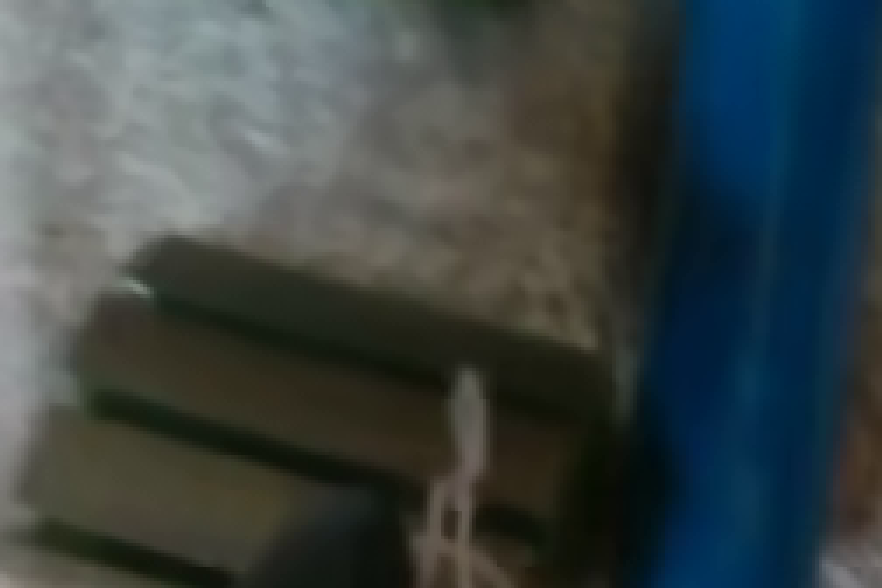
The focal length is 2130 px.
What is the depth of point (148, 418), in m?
0.17
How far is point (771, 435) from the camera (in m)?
0.17
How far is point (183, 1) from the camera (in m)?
0.19
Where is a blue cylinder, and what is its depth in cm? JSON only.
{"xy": [761, 246], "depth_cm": 16.8}
